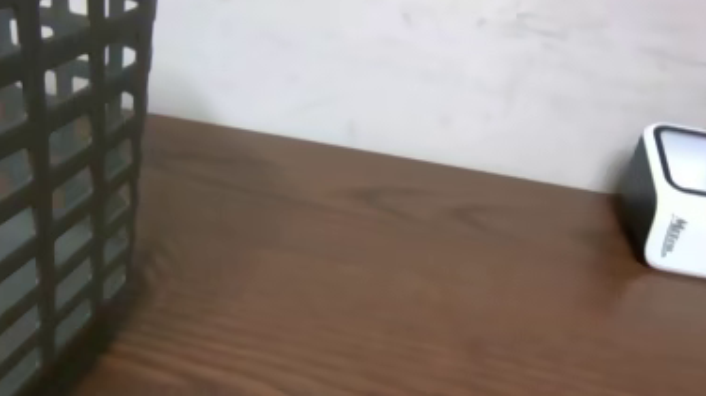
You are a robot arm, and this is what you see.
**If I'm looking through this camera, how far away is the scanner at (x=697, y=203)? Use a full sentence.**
The distance from the camera to the scanner at (x=697, y=203) is 461 millimeters.

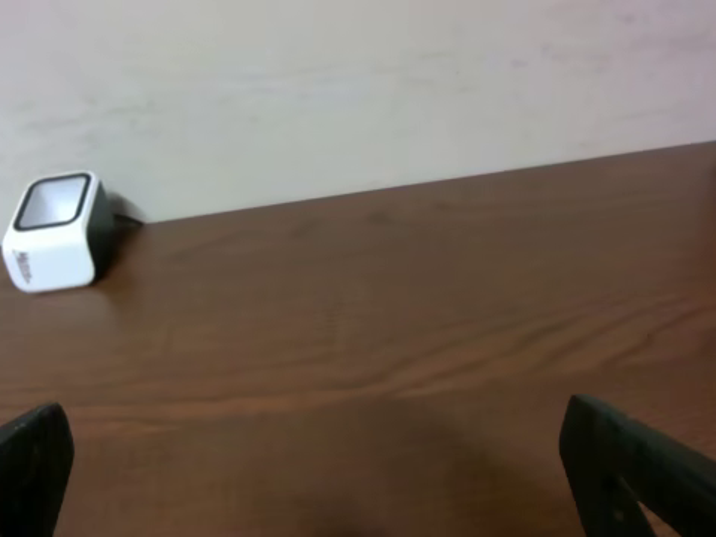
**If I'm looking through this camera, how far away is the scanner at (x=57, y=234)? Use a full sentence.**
The distance from the camera to the scanner at (x=57, y=234) is 450 millimeters.

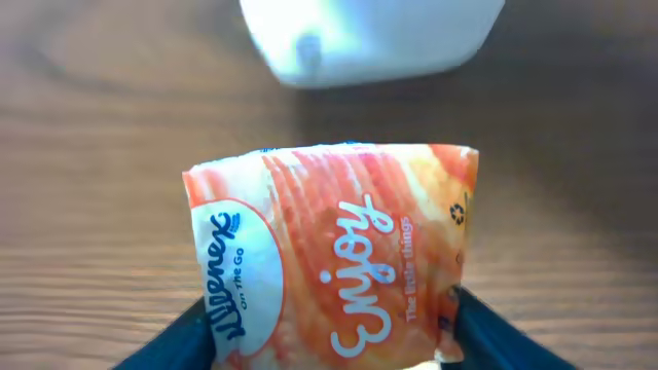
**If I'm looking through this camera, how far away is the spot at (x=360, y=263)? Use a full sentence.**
The distance from the camera to the spot at (x=360, y=263) is 68 millimeters.

